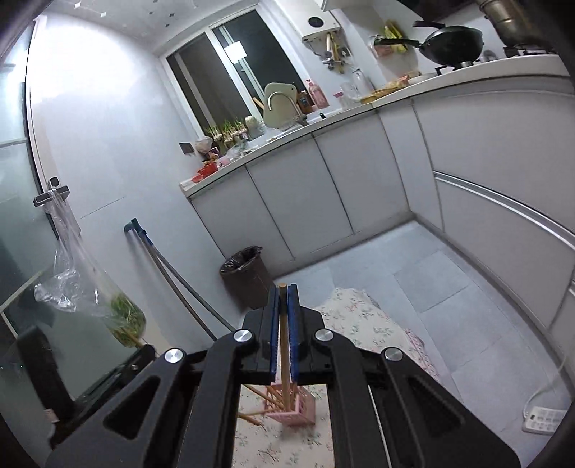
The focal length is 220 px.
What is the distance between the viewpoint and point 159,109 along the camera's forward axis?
1199 mm

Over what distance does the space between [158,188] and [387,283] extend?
4.013 feet

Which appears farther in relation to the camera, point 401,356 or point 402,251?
point 402,251

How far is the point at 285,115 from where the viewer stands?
54.03 inches

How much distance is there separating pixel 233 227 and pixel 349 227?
702 millimetres

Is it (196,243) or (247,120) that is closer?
(196,243)

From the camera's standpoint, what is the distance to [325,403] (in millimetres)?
374

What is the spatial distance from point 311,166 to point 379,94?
58.6 centimetres

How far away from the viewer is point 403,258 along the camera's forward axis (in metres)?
1.029

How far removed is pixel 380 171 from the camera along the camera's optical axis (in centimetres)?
114.3

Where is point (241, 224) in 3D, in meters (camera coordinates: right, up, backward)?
(-0.250, 0.077, -1.300)

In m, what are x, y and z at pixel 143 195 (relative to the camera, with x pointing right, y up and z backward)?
(-0.643, 0.195, -0.856)

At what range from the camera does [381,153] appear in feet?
3.608

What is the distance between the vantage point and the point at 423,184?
0.906 metres

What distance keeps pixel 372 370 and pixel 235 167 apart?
1205 millimetres

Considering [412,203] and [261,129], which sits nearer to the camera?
[412,203]

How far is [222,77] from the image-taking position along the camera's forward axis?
1.493 metres

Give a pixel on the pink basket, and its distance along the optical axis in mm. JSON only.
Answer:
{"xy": [298, 417], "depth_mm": 315}
